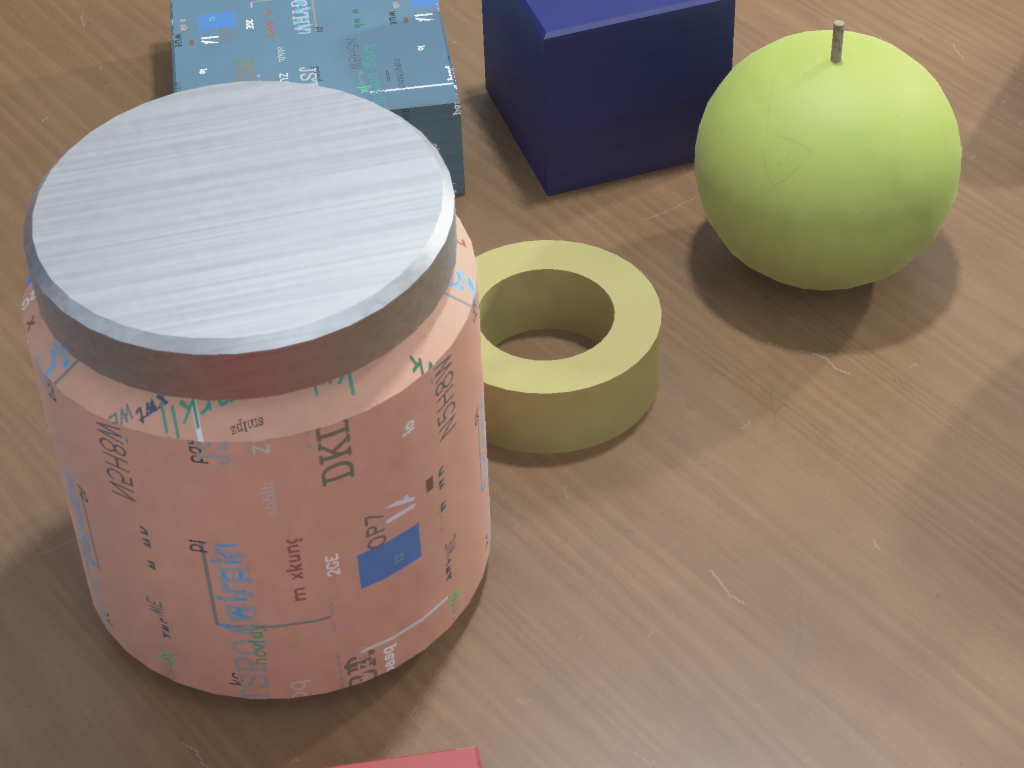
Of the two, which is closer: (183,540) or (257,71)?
(183,540)

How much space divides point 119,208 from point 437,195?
2.34 inches

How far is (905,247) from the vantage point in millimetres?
500

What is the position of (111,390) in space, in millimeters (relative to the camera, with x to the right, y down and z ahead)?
(-72, 1, 386)

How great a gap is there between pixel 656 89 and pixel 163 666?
20.3cm

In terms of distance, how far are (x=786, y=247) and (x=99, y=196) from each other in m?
0.171

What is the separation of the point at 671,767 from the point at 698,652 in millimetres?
30

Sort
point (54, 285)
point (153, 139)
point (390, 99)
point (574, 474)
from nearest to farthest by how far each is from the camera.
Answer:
point (54, 285) < point (153, 139) < point (574, 474) < point (390, 99)

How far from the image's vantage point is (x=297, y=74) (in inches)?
21.51

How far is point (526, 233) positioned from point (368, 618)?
0.153m

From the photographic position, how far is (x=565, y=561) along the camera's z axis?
0.464 m

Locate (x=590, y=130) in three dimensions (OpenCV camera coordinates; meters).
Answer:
(0.020, -0.065, 0.545)

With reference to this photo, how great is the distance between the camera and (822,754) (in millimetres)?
424

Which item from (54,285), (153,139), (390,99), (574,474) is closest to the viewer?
(54,285)

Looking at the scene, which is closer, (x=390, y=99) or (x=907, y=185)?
(x=907, y=185)

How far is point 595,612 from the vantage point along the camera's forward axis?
453mm

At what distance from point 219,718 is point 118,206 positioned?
0.357 ft

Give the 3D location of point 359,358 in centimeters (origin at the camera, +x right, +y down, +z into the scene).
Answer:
(-2.7, -0.5, 38.2)

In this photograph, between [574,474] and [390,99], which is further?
[390,99]

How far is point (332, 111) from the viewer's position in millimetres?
418

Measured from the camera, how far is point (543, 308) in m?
0.514

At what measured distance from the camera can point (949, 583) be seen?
0.456 meters

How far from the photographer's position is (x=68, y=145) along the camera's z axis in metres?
0.578
